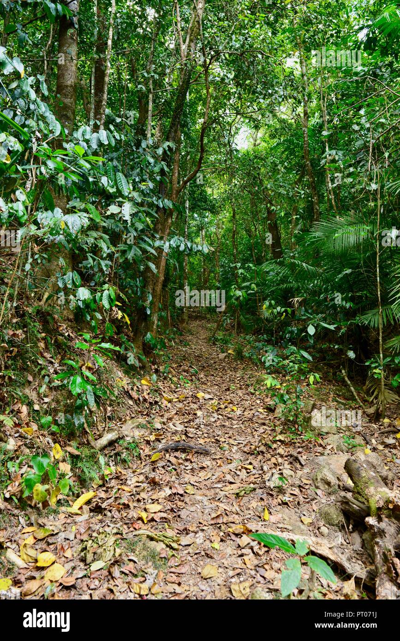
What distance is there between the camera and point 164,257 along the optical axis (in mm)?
4965

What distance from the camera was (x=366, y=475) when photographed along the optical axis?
2.52 m

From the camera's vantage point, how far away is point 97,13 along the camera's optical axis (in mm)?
5086

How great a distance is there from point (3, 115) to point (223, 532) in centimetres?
283

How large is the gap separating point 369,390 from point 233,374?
2371 mm

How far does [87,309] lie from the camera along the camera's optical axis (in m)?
3.56

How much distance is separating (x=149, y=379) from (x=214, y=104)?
517cm

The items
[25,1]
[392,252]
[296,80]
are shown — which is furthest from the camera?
[296,80]

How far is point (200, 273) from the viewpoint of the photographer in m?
15.6

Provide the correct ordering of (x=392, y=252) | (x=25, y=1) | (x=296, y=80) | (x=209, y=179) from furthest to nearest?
(x=209, y=179) → (x=296, y=80) → (x=392, y=252) → (x=25, y=1)

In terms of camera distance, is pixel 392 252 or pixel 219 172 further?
pixel 219 172

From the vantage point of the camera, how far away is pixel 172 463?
3256 millimetres

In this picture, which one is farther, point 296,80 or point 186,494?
point 296,80

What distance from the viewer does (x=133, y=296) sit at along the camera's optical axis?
15.9 ft

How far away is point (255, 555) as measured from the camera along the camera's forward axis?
2162 mm

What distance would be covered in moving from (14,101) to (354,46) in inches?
230

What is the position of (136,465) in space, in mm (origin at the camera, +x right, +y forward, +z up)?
(-632, 3174, -1445)

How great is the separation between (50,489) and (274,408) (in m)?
3.21

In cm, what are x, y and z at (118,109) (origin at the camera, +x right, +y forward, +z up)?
(-185, 721, 478)

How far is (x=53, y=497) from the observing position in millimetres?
2383

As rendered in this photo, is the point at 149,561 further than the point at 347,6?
No

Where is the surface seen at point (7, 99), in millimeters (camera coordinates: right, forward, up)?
(-1481, 2439, 1696)

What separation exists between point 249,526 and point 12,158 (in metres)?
2.95
